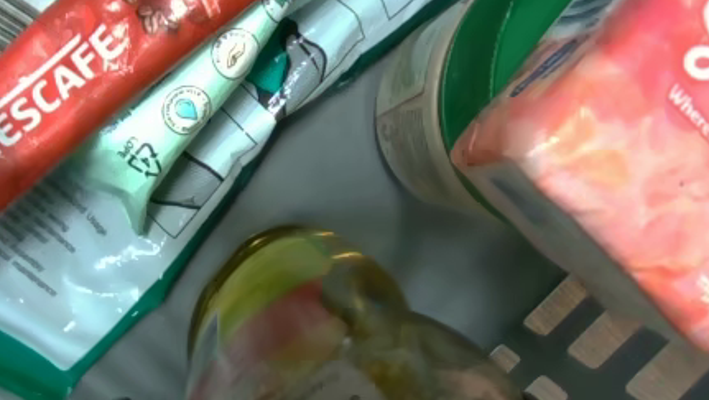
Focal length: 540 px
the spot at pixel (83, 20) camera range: 0.121 m.
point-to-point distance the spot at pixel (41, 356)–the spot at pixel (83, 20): 0.106 m.
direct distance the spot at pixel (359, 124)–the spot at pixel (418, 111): 0.045 m.
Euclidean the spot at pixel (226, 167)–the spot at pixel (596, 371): 0.121 m.
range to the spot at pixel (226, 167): 0.157 m.
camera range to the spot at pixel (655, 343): 0.147 m.
